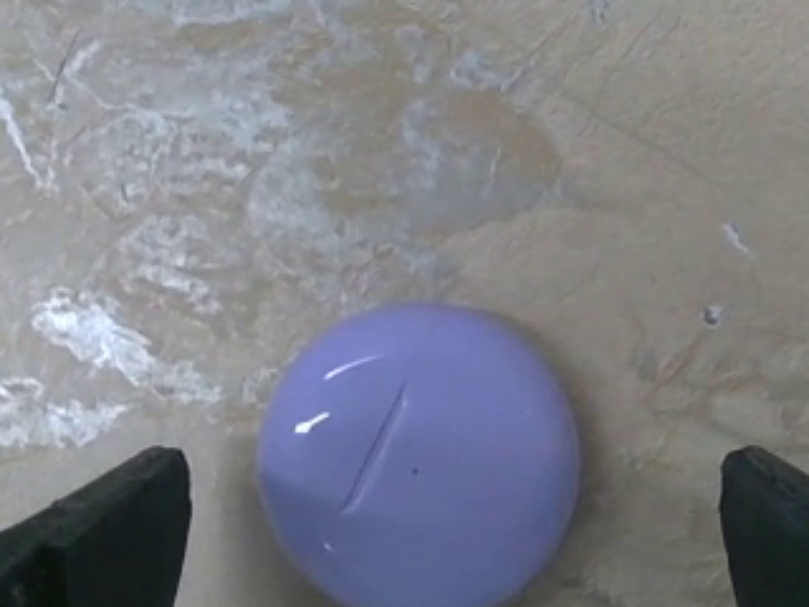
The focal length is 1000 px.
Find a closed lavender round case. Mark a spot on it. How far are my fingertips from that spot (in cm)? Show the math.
Where the fingertips would meet: at (453, 470), depth ≈ 15.0 cm
Closed lavender round case: at (423, 466), depth ≈ 14.7 cm
Ahead = object depth − fingertip depth = 14.7 − 15.0 = -0.3 cm
Right of the fingertips ≈ -0.4 cm
Down from the fingertips ≈ -0.1 cm
Distance = √(ahead² + right² + down²) = √((-0.3)² + (-0.4)² + (-0.1)²) = 0.5 cm
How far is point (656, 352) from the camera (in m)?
0.166
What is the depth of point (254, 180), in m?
0.166
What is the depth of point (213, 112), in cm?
16.6
